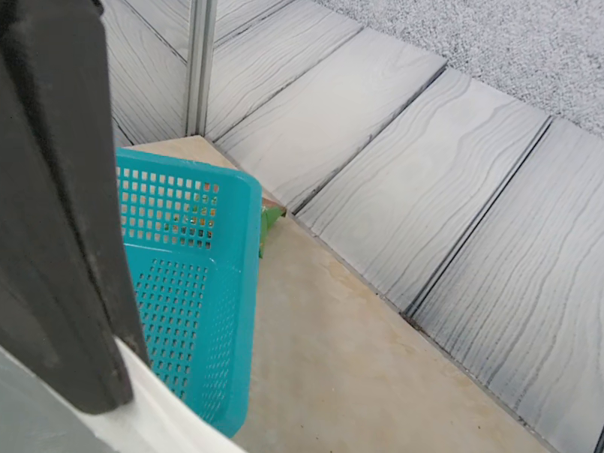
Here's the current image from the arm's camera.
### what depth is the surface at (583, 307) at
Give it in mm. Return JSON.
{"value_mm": 471}

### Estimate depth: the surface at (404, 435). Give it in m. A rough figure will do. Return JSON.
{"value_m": 0.46}

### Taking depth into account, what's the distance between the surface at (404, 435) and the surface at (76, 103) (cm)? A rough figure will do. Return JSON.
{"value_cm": 44}

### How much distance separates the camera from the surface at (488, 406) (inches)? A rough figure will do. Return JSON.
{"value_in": 20}

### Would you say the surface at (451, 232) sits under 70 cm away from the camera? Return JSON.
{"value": true}

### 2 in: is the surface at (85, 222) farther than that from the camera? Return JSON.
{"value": true}

